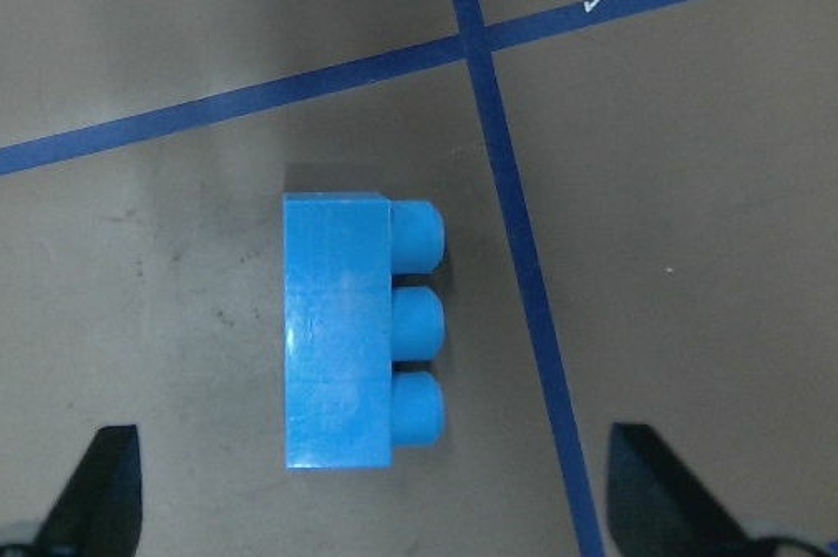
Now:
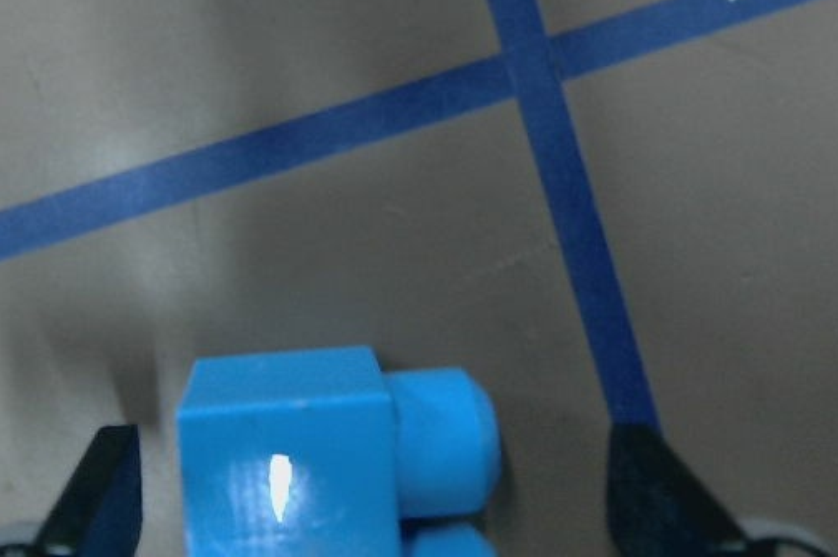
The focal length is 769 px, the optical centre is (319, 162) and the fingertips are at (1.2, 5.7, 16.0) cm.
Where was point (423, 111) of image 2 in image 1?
[415, 63]
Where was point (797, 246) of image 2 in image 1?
[616, 152]
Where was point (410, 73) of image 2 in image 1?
[409, 42]
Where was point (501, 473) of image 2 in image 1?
[444, 257]
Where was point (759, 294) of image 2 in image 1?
[593, 178]
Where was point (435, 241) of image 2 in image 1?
[417, 136]
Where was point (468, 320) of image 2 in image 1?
[433, 180]
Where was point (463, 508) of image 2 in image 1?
[423, 271]
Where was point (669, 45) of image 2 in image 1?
[551, 35]
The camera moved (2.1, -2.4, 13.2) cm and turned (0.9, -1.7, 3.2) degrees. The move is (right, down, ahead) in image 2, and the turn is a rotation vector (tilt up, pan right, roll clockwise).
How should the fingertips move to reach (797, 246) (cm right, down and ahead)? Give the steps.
In image 1: (616, 152)
Lens distortion: small
With the camera's turn undone = (616, 152) rotated by (-0.9, 1.7, -3.2) degrees = (642, 147)
Disparity in x = 642 − 797 = -155 px
Pixels from centre = 642 − 319 = 323 px
Depth = (focal length × move right − pixels from centre × move ahead) / disparity = (769 × 2.1 − 323 × 13.2) / (-155) = (1614.9 − 4263.6) / (-155) = -2648.7 / (-155) = 17.1 cm
Right of the camera = (x − centre x) × depth / focal length = (797 − 319) × 17.1 / 769 = 10.6 cm
Down from the camera = (y − centre y) × depth / focal length = (246 − 162) × 17.1 / 769 = 1.9 cm
From the fingertips = (right, down, depth) − fingertips = (10.6, 1.9, 17.1) − (1.2, 5.7, 16.0) = (9.4, -3.8, 1.1) cm
Between the fingers? no
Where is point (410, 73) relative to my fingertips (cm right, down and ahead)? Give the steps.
In image 1: (409, 42)
Lens distortion: small, but the shift is too small to rely on once the turn is undone
Depth ≈ 16.2 cm
Right of the camera = (x − centre x) × depth / focal length = (410 − 319) × 16.2 / 769 = 1.9 cm
Down from the camera = (y − centre y) × depth / focal length = (73 − 162) × 16.2 / 769 = -1.9 cm
From the fingertips = (right, down, depth) − fingertips = (1.9, -1.9, 16.2) − (1.2, 5.7, 16.0) = (0.7, -7.6, 0.2) cm
Between the fingers? no
